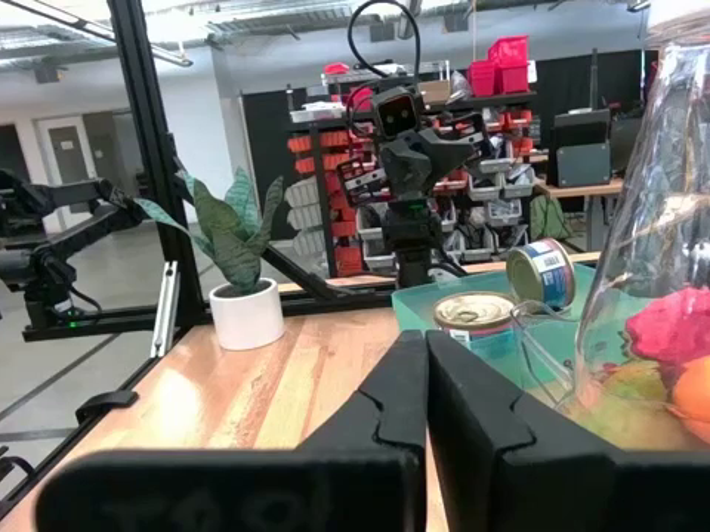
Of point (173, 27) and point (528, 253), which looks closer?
point (528, 253)

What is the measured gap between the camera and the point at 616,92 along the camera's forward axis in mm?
4027

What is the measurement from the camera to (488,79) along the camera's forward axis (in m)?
2.265

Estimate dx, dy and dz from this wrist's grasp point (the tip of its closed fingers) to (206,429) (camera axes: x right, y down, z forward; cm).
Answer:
(-16.0, 14.1, 36.2)

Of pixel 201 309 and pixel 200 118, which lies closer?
pixel 201 309

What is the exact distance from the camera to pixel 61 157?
475.2cm

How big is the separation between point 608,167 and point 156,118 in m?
2.058

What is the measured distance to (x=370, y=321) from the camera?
27.24 inches

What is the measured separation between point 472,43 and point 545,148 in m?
2.233

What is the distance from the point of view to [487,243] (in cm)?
239.8

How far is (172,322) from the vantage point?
705 millimetres

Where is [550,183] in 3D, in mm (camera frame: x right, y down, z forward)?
(961, -402, 2294)

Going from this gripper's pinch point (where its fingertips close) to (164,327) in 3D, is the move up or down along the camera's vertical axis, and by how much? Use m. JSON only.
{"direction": "down", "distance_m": 0.069}

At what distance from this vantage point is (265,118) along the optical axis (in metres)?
4.128

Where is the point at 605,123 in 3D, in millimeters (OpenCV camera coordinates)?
(1167, -664, 2163)

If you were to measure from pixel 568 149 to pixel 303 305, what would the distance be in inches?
74.06

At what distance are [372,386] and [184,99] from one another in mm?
5191

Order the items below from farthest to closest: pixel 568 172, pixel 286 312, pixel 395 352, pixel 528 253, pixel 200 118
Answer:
pixel 200 118 > pixel 568 172 > pixel 286 312 > pixel 528 253 > pixel 395 352

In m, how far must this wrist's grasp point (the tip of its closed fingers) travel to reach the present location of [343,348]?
0.513

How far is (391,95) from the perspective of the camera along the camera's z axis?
561 mm

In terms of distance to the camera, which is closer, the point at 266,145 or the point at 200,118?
the point at 266,145

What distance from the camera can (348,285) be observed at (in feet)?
2.655

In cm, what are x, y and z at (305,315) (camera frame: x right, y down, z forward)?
(-7.6, 7.7, 74.6)

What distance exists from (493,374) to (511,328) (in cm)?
38.5

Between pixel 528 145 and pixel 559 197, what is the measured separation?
31.0 centimetres

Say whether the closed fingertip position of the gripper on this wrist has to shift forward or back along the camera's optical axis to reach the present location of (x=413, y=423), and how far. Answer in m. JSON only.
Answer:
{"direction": "back", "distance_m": 0.045}

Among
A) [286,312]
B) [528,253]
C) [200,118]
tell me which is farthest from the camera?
[200,118]
